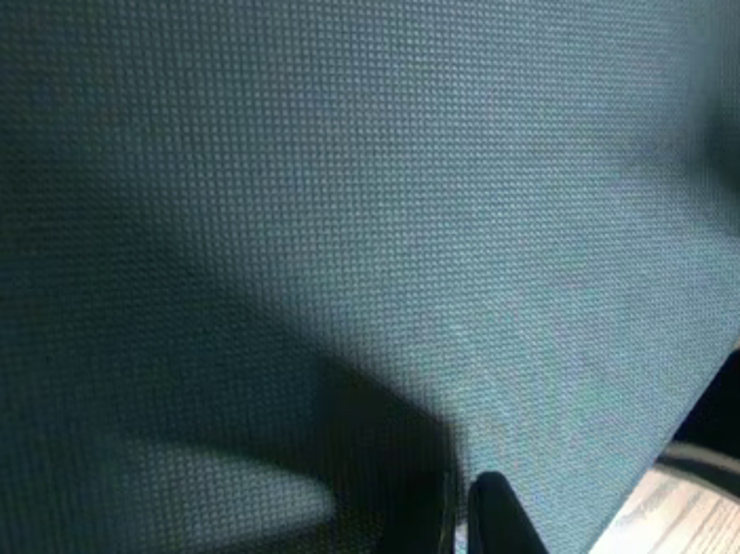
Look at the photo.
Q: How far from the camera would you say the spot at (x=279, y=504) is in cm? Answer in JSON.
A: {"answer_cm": 9.0}
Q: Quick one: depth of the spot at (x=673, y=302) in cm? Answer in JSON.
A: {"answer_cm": 11.4}
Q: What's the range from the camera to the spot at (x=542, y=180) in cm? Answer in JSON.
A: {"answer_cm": 10.2}
